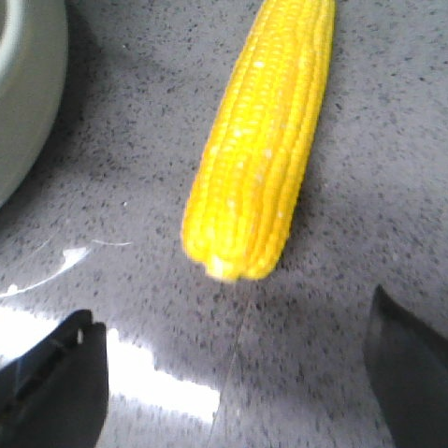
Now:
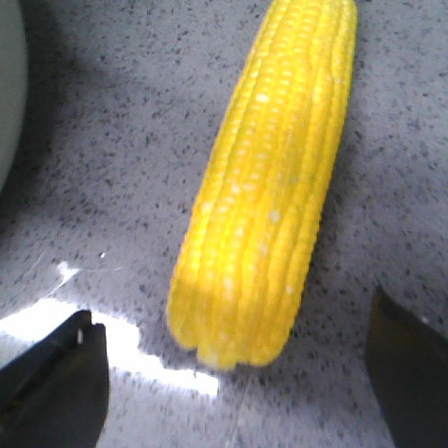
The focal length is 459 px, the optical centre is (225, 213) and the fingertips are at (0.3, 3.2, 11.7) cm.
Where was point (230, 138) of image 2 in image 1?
[233, 97]
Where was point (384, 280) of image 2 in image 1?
[361, 223]
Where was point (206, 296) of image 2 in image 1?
[213, 215]
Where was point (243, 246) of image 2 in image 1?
[243, 176]
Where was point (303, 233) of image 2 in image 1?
[291, 171]
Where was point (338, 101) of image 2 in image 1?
[319, 70]
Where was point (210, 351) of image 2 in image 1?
[217, 260]
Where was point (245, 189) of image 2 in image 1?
[245, 132]
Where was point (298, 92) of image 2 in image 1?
[287, 59]
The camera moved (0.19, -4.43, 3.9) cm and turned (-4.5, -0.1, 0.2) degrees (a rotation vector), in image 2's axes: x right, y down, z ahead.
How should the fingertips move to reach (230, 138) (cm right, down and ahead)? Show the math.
Same point in image 1: (233, 97)
Lens distortion: small
Without the rotation = (233, 97) rotated by (4.5, 0.1, -0.2) degrees = (234, 58)
Shift in y = 58 − 138 = -80 px
Pixels from centre = 58 − 213 = -155 px
Depth = (focal length × move down − pixels from centre × move ahead) ÷ shift = (459 × (-4.43) − (-155) × 3.9) ÷ (-80) = (-2033.37 − (-604.5)) ÷ (-80) = -1428.87 ÷ (-80) = 17.9 cm
Right of the camera = (x − centre x) × depth ÷ focal length = (230 − 225) × 17.9 ÷ 459 = 0.2 cm
Down from the camera = (y − centre y) × depth ÷ focal length = (138 − 213) × 17.9 ÷ 459 = -2.9 cm
From the fingertips = (right, down, depth) − fingertips = (0.2, -2.9, 17.9) − (0.3, 3.2, 11.7) = (-0.1, -6.1, 6.2) cm
Is that point where the fingertips would close? no
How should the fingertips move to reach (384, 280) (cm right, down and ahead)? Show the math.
Same point in image 1: (361, 223)
Lens distortion: small
Without the rotation = (361, 223) rotated by (4.5, 0.1, -0.2) degrees = (362, 186)
Shift in y = 186 − 280 = -94 px
Pixels from centre = 186 − 213 = -27 px
Depth = (focal length × move down − pixels from centre × move ahead) ÷ shift = (459 × (-4.43) − (-27) × 3.9) ÷ (-94) = (-2033.37 − (-105.3)) ÷ (-94) = -1928.07 ÷ (-94) = 20.5 cm
Right of the camera = (x − centre x) × depth ÷ focal length = (384 − 225) × 20.5 ÷ 459 = 7.1 cm
Down from the camera = (y − centre y) × depth ÷ focal length = (280 − 213) × 20.5 ÷ 459 = 3.0 cm
From the fingertips = (right, down, depth) − fingertips = (7.1, 3.0, 20.5) − (0.3, 3.2, 11.7) = (6.8, -0.2, 8.8) cm
Is that point where the fingertips would close? no
